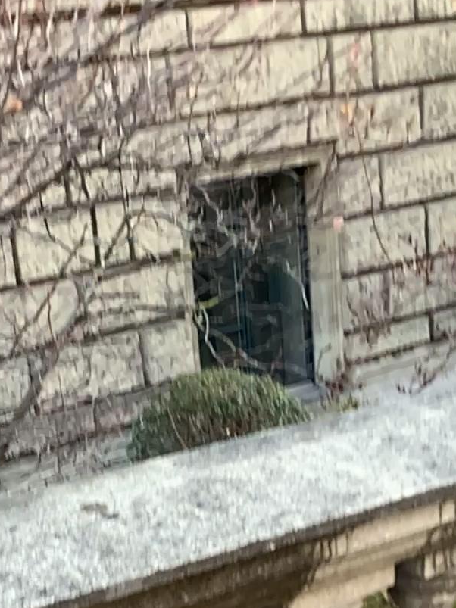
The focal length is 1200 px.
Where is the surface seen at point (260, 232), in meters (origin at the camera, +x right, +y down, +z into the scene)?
(0.06, -0.14, 2.42)

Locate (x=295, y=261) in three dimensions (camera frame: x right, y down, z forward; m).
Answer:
(0.13, -0.08, 2.43)

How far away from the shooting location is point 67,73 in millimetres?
1873

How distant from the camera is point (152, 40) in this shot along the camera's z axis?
2.15 meters

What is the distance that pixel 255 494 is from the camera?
1513 mm

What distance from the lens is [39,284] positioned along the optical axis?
1774mm

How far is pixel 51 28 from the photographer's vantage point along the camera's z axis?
1.93 m

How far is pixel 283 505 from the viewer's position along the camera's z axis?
148cm

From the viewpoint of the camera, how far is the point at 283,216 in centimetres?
241

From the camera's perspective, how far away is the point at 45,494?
1.55 metres

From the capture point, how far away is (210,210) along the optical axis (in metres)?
2.38
